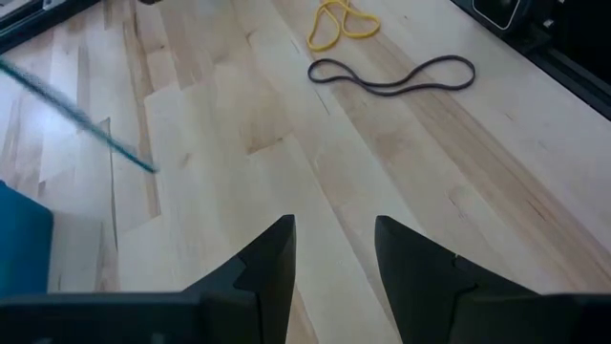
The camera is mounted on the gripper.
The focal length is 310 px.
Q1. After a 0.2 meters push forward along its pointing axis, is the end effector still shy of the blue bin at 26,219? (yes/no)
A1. No.

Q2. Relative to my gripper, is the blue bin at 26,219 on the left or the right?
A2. Left.

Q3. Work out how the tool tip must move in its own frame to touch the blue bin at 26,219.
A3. Left by 0.256 meters, down by 0.072 meters, forward by 0.139 meters.

